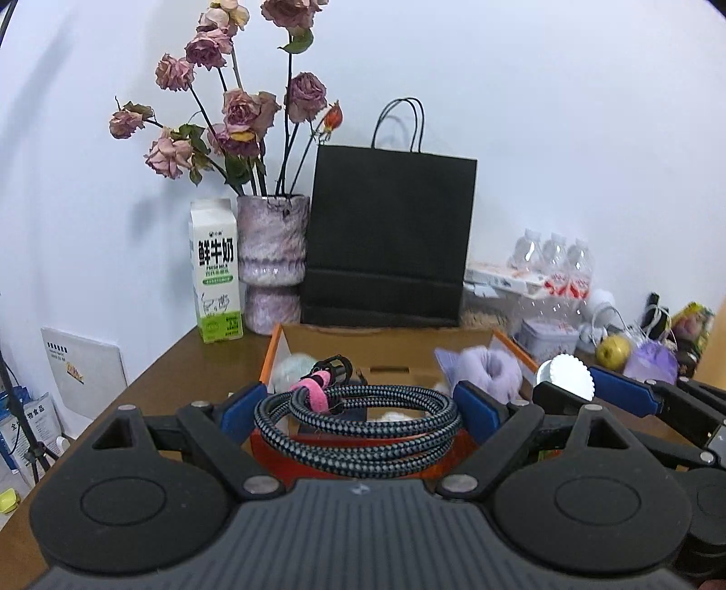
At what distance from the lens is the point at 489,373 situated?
305 millimetres

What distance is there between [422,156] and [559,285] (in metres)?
0.367

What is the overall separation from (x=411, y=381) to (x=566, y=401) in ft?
1.096

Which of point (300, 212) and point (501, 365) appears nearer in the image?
point (501, 365)

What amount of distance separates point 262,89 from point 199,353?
0.501m

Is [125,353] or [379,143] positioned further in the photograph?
[125,353]

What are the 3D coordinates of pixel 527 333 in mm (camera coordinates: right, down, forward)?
(299, 57, 556)

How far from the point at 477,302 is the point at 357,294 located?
20.5cm

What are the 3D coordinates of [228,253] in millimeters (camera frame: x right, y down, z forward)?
(-213, -79, 508)

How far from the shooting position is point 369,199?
1.662 ft

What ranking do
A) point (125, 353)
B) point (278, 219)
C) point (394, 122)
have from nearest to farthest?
point (278, 219)
point (394, 122)
point (125, 353)

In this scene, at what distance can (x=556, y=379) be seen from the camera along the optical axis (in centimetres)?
16.8

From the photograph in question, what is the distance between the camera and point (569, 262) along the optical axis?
598 millimetres

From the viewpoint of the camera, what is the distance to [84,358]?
77.0 centimetres

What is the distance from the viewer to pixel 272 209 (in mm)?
502

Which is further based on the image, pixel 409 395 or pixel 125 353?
pixel 125 353

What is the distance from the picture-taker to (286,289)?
56.5 cm

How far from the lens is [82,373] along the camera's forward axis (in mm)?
789

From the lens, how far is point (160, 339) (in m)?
0.734

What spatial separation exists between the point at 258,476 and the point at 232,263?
0.503m

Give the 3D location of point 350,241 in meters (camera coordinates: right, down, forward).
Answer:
(-0.017, -0.095, 0.527)

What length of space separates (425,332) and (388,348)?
0.059m

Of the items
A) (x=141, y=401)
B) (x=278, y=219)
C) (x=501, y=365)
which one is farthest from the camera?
(x=278, y=219)
